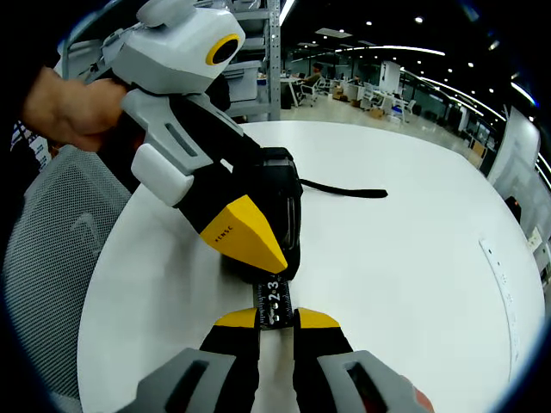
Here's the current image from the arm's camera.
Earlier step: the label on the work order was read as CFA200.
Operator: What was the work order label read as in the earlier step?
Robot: CFA200
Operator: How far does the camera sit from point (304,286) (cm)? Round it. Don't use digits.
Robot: fifteen centimetres
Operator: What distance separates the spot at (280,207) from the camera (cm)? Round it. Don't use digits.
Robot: eleven centimetres
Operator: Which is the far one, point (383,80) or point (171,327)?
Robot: point (383,80)
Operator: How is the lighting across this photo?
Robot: The white tabletop is brightly lit, while the ceiling and the corners of the photo are dark.
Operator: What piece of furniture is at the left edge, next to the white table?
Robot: A grey mesh chair
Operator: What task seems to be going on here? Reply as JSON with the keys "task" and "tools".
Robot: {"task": "holding a tape measure and pulling out or gripping its black tape", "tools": ["hand-held gripper with yellow tips", "second gripper with yellow-tipped jaws"]}
